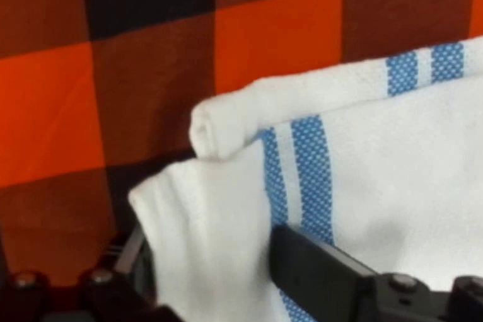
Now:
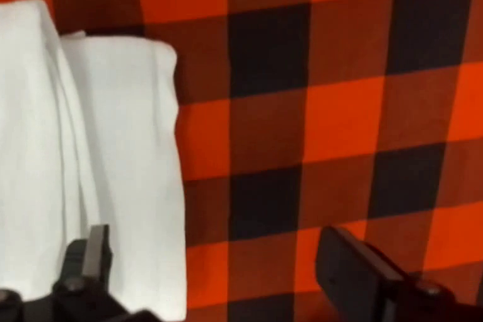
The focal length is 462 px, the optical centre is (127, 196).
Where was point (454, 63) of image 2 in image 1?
out of view
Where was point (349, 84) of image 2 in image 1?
out of view
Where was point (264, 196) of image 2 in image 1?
out of view
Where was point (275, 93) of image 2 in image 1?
out of view
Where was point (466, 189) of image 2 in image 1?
out of view
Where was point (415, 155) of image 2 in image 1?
out of view
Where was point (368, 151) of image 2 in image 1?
out of view
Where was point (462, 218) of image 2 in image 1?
out of view
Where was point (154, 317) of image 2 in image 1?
on the gripper
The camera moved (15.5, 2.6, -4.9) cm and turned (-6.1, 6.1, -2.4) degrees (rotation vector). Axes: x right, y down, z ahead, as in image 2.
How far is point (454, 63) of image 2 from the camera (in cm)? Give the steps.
Match in image 1: out of view, so can't triangulate
Depth by eye: about 23.3 cm
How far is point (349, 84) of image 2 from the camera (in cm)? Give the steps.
Match in image 1: out of view, so can't triangulate
Depth by eye: about 23.2 cm
